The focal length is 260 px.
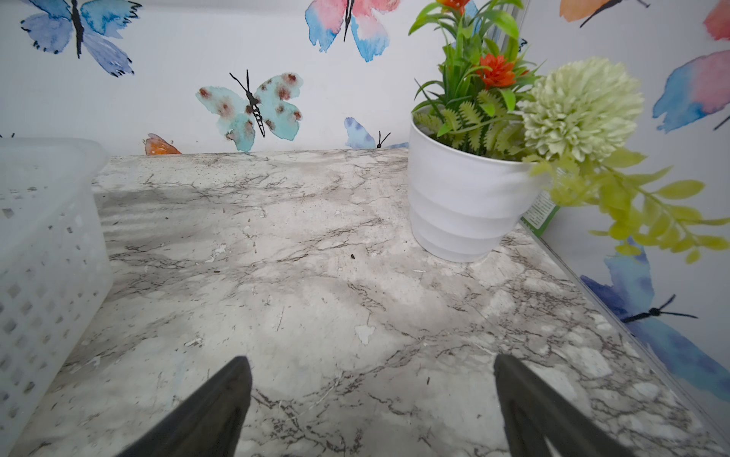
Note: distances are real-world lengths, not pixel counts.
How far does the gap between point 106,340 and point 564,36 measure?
0.545m

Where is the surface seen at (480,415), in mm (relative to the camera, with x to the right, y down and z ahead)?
(74, 114, 166)

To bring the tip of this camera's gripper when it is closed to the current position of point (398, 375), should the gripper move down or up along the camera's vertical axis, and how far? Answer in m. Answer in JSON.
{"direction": "down", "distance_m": 0.047}

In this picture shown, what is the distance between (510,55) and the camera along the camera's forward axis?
179mm

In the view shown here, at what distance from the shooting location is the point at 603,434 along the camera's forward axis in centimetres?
6.2

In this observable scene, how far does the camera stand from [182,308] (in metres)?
0.208

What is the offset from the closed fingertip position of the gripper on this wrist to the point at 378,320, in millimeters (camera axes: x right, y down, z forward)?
(9, 21, 115)

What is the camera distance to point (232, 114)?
1.280ft

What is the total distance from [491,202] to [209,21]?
404 mm

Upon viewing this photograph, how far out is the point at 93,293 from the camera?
184 mm

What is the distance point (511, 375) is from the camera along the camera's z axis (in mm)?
89

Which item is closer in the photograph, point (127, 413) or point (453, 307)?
point (127, 413)

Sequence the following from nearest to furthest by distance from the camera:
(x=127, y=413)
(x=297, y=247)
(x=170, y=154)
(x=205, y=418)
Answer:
(x=205, y=418), (x=127, y=413), (x=297, y=247), (x=170, y=154)

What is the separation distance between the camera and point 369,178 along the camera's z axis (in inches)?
14.75

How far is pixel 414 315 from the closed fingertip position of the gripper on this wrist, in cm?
12.8

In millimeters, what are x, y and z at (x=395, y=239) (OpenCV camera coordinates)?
(32, 13, 283)

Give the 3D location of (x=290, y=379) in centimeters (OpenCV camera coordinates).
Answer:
(-5.2, 9.7, 17.5)

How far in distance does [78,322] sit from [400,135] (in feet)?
1.433

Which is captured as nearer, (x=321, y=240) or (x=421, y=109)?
(x=421, y=109)

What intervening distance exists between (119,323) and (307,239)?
0.159 meters

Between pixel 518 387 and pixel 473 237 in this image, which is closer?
pixel 518 387

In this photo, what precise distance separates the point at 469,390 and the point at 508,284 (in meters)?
0.109

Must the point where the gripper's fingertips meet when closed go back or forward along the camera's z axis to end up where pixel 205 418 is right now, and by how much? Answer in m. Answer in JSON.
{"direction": "back", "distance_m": 0.020}

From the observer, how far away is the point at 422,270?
0.252m

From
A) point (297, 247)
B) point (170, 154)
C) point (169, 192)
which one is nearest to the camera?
point (297, 247)

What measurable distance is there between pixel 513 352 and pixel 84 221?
311 mm

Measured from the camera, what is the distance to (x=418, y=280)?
0.243 meters
